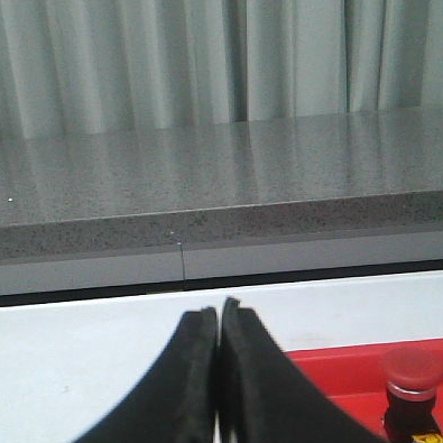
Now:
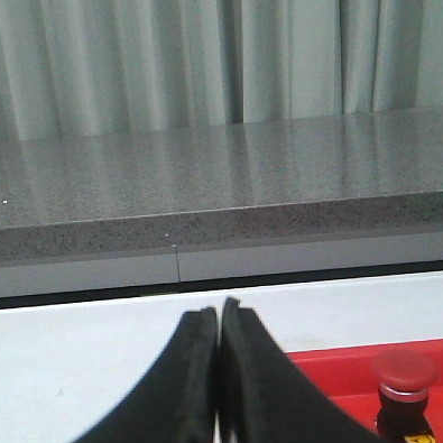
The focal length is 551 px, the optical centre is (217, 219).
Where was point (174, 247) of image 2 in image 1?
[179, 245]
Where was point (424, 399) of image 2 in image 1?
[432, 398]
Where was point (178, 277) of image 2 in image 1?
[184, 275]
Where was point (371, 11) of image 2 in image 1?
[377, 9]
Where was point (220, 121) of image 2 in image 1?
[224, 119]
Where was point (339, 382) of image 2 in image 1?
[345, 381]
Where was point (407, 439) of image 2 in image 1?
[415, 438]
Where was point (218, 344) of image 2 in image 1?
on the gripper
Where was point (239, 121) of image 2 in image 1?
[243, 119]
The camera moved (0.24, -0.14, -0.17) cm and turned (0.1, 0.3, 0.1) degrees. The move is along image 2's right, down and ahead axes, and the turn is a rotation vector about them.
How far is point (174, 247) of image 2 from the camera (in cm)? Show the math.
Match in image 1: (179, 245)
Lens distortion: small
With the camera's turn undone = (179, 245) rotated by (-0.1, -0.3, -0.1) degrees = (176, 246)
Parallax in x = 176 - 174 = 2 px, too small to triangulate
Depth ~ 61.7 cm
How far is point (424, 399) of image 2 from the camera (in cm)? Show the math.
Match in image 1: (432, 398)
Lens distortion: small
With the camera's turn undone = (432, 398) rotated by (-0.1, -0.3, -0.1) degrees = (429, 398)
Parallax in x = 429 - 424 = 5 px, too small to triangulate
Depth ~ 32.9 cm
